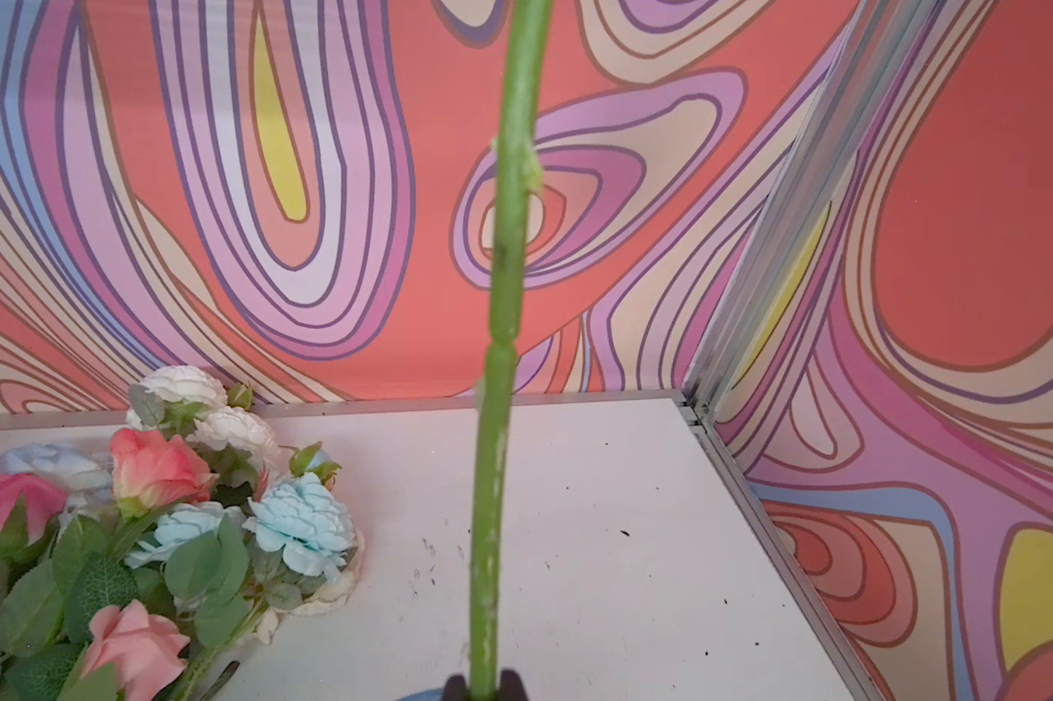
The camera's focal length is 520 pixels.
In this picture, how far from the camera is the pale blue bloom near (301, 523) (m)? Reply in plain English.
The pale blue bloom near (301, 523) sits 0.325 m from the camera.
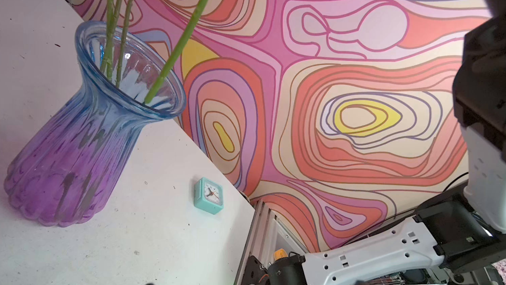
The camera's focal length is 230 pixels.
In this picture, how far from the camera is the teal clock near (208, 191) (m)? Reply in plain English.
The teal clock near (208, 191) sits 0.499 m from the camera.
